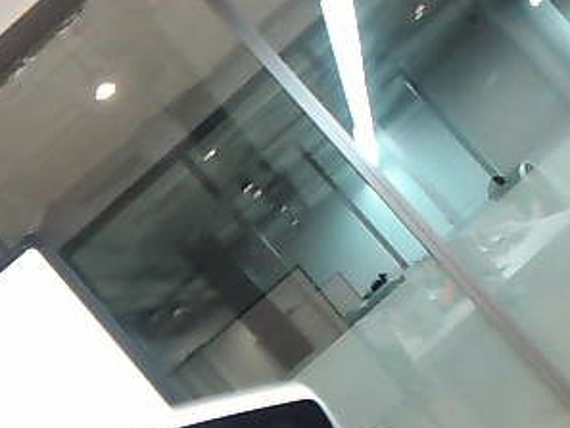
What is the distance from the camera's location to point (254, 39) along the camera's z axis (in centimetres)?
304.8

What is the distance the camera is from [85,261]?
325.2 centimetres

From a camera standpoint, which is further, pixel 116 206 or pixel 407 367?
pixel 116 206

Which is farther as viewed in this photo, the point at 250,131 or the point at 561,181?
the point at 250,131

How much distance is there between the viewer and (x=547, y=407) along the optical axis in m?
2.816

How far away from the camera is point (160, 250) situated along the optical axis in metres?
3.211

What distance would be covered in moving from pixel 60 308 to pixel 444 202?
6.872ft

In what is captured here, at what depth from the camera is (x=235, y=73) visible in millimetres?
3206

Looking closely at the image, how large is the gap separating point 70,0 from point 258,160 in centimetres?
81.4

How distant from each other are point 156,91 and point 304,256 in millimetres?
778

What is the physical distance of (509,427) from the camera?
2.826 meters

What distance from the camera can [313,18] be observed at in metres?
3.111

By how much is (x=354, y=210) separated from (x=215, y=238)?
1.696 ft

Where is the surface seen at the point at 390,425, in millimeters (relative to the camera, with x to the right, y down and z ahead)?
(354, 710, 2882)

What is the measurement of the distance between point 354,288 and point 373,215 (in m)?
0.267

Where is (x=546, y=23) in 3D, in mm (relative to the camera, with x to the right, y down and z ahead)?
(911, -662, 3045)

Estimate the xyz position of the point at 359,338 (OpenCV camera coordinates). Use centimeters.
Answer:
(25.3, 42.2, 292.2)

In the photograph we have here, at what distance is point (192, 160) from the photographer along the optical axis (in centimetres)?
318.0

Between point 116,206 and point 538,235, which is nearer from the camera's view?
point 538,235

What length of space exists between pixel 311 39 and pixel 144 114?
0.644 m

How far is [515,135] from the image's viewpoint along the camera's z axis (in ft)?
9.970
